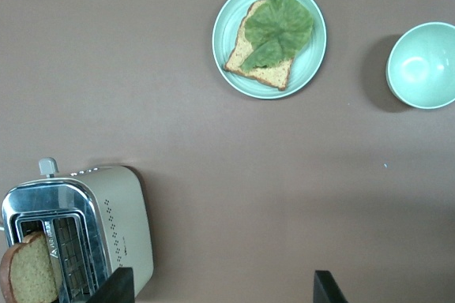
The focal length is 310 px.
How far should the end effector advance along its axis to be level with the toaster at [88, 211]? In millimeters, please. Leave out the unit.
275

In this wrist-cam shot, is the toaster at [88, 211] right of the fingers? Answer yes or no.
no

